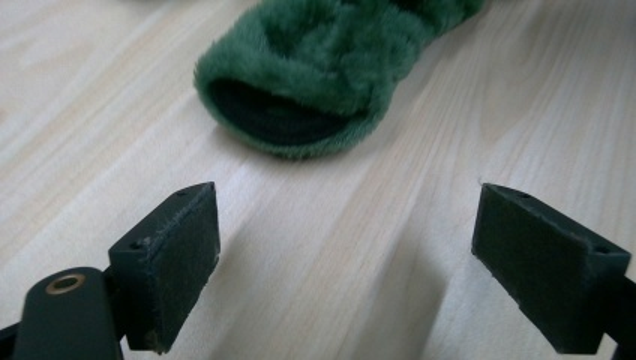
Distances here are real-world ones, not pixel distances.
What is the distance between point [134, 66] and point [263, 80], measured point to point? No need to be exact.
7 cm

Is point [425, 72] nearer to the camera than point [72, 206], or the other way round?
Point [72, 206]

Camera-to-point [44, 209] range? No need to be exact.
11 cm

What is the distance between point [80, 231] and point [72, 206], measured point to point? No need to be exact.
1 cm

